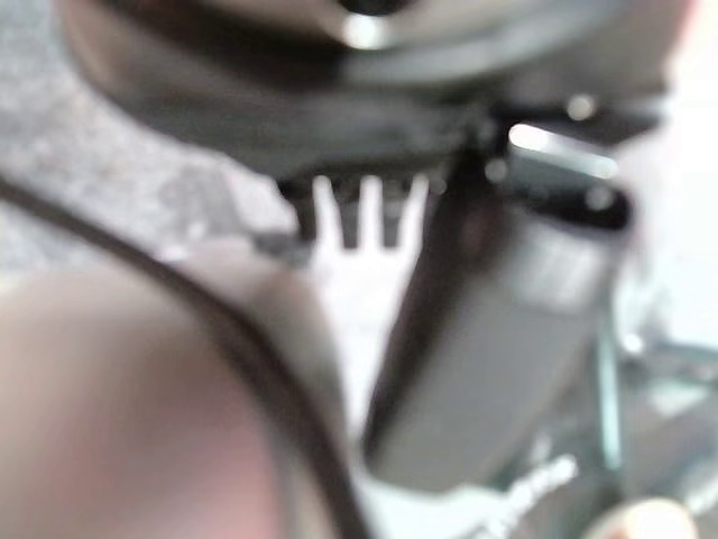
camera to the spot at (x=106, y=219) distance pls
Roughly 0.458 m.
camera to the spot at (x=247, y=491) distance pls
Roughly 0.064 m.
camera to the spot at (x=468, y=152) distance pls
Roughly 0.058 m.
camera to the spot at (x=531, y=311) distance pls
Roughly 0.054 m.
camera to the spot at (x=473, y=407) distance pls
Roughly 0.069 m.
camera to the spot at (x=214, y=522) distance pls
Roughly 0.061 m.
